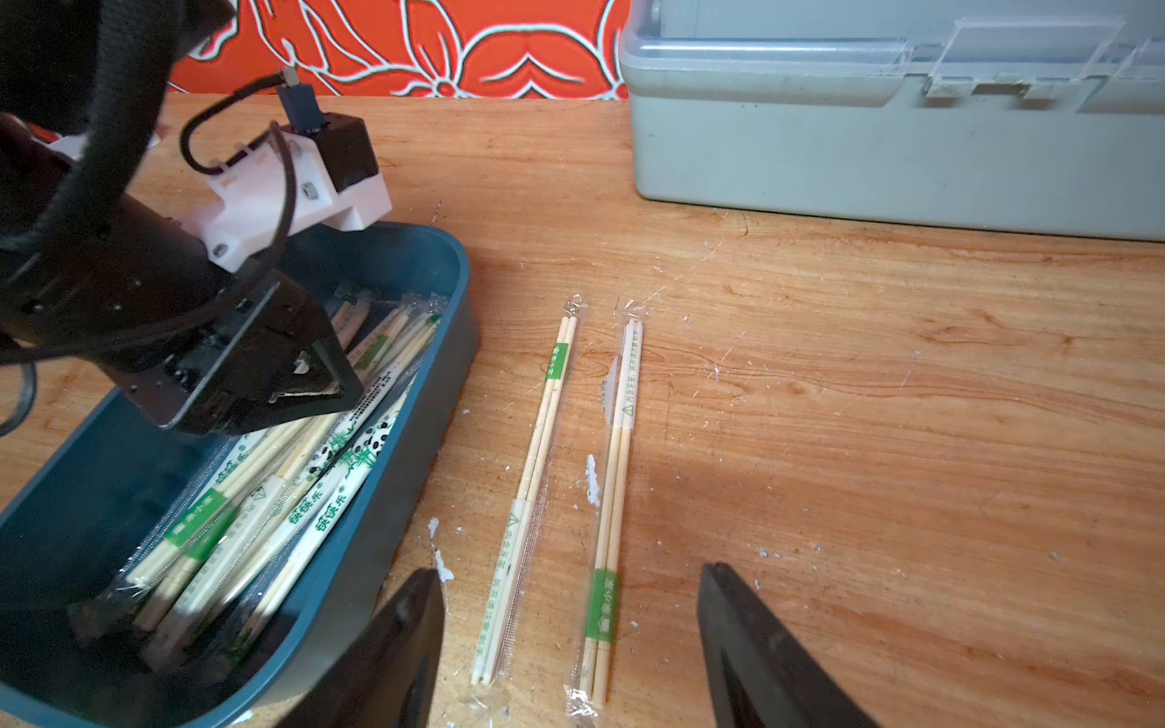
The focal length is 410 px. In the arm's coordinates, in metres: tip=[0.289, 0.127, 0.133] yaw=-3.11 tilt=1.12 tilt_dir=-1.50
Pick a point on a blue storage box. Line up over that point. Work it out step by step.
Blue storage box: at (103, 491)
Where the gripper would land: (594, 638)
Error right in the image: about -0.250 m
Error up in the image: about 0.055 m
Image right, in the arm's axes = (cos(yaw), sin(yaw)) = (cos(-3.11), sin(-3.11)) = (-1.000, -0.032)
Image up, in the arm's axes = (-sin(yaw), cos(yaw)) = (0.032, -1.000)
Move = error right * image right + error up * image up = -0.250 * (-1.000, -0.032) + 0.055 * (0.032, -1.000) = (0.252, -0.047) m
Target = tip + move = (0.289, 0.127) + (0.252, -0.047) = (0.541, 0.080) m
Distance to move = sqrt(0.252^2 + (-0.047)^2) = 0.256 m
Lined up before moving (within 0.02 m)? 0.256 >= 0.02, so no
